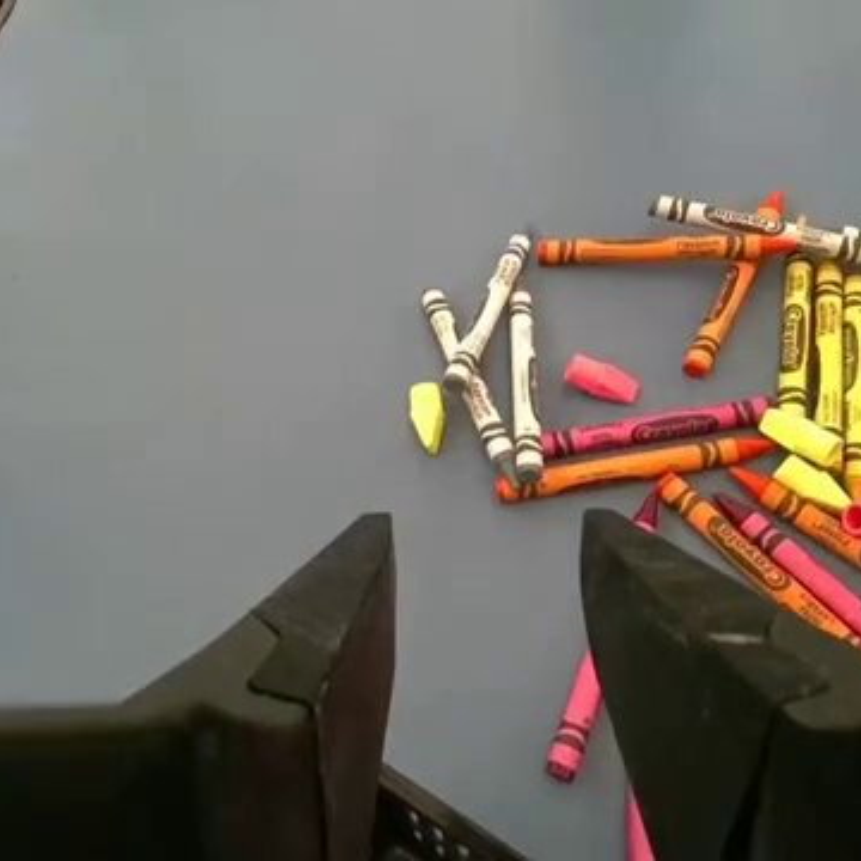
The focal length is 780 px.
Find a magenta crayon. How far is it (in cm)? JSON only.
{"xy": [697, 419], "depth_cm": 26.0}
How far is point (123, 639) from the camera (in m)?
0.259
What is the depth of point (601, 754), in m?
0.221
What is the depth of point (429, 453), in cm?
27.5
